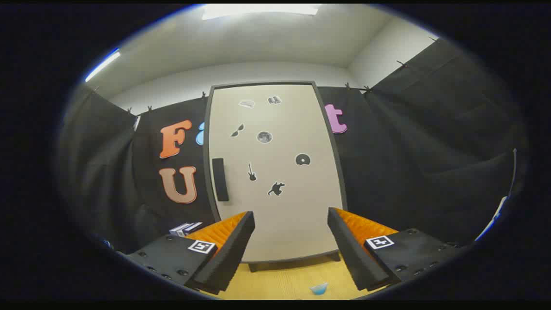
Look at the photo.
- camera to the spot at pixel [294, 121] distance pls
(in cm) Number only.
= 48
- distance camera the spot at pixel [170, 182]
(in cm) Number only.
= 91
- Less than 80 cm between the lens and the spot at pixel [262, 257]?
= Yes
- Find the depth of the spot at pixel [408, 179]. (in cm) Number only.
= 83
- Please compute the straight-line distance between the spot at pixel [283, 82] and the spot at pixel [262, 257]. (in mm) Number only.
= 685
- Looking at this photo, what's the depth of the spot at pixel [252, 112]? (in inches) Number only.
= 19
